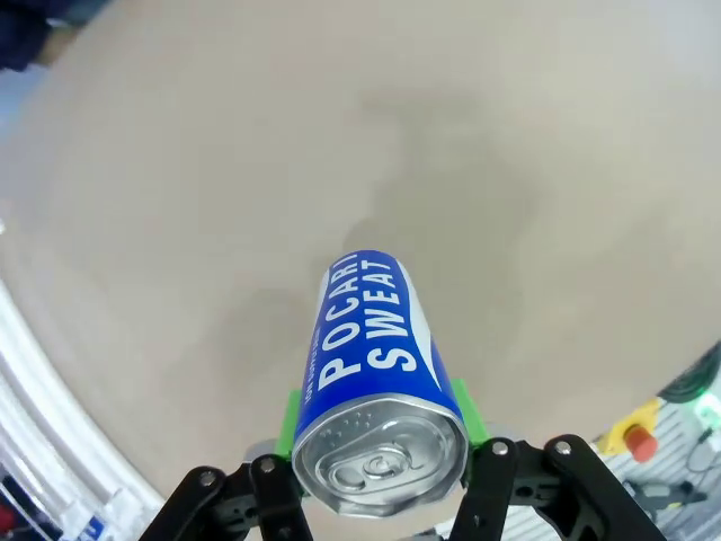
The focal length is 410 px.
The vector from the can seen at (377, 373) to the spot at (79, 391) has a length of 0.393 meters.
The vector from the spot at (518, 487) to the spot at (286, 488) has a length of 0.064 meters.
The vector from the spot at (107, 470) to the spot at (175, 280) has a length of 0.258 meters.
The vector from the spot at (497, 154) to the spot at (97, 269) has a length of 0.348 meters.
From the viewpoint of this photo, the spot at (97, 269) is 0.308 meters away.
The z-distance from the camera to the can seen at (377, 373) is 0.114 meters.
